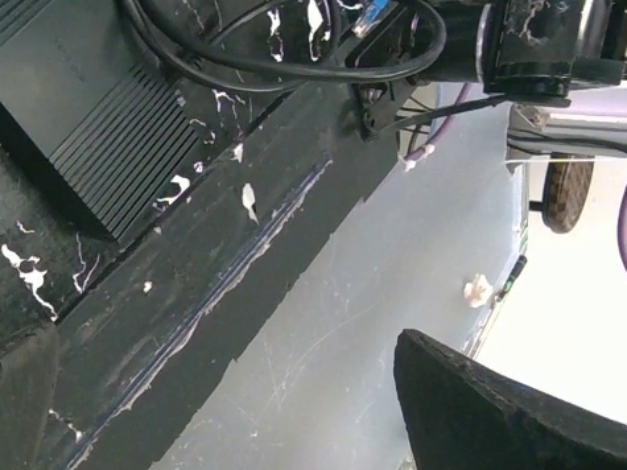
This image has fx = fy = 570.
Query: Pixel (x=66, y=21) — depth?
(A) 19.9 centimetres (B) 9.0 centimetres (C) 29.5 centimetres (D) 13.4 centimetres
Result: A
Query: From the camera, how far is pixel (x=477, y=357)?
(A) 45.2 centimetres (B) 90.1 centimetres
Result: B
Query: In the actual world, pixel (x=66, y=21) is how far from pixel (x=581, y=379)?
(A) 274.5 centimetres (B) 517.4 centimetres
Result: A
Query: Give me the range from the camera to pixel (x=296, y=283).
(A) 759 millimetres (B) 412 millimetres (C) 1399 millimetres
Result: B
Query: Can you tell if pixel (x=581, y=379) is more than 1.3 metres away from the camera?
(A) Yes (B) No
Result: A
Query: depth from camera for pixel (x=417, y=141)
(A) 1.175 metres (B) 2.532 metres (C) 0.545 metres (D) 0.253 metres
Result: C
